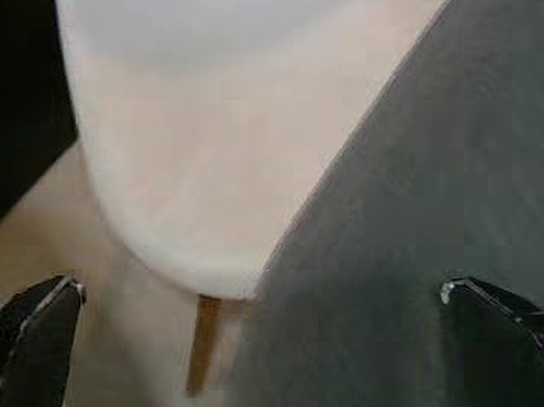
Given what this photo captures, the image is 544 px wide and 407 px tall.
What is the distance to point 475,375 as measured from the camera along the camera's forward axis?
0.339 feet

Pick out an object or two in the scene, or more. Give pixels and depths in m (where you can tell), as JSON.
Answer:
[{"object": "grey pillow", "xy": [494, 161], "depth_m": 0.124}, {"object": "chair seat", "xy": [205, 161]}]

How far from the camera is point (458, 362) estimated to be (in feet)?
0.358

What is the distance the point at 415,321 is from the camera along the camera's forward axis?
122mm

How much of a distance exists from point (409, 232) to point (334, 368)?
33 mm

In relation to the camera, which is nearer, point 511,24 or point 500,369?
point 500,369

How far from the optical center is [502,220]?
120mm

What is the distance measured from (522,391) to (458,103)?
0.227 feet

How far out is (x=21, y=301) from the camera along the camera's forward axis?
94mm

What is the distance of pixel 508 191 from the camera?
0.395ft

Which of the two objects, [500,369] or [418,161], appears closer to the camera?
[500,369]

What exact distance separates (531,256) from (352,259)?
0.039m

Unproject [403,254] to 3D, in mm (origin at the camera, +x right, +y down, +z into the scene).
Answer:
(27, 11, 131)

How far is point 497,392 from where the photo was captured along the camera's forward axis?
9.6cm

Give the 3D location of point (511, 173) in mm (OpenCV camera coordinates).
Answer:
(45, -6, 121)

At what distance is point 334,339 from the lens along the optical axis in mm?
136
